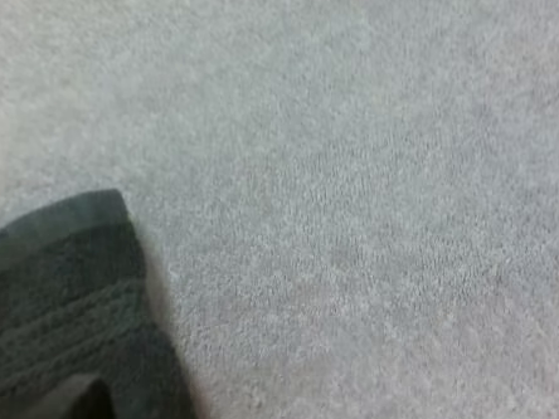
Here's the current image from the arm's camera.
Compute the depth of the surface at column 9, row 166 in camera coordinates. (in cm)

About 37.7 centimeters

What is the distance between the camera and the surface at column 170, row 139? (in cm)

About 37.8 centimeters

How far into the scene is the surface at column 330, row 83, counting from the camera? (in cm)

About 38.3 centimeters

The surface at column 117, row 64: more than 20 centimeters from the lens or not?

Yes

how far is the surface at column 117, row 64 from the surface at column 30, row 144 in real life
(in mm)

About 57 millimeters

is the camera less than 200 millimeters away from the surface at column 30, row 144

No

